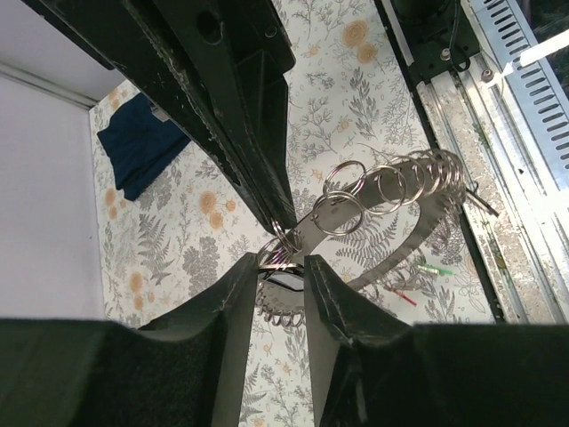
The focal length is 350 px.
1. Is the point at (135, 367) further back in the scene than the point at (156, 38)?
no
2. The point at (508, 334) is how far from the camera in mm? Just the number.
33
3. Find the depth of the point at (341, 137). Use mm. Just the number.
488
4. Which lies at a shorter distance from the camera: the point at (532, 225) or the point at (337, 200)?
point at (337, 200)
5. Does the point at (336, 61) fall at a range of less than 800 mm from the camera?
yes
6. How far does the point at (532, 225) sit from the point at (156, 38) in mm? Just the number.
395
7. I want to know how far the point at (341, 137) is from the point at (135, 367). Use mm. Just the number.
478
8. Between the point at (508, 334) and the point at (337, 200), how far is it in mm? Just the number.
128
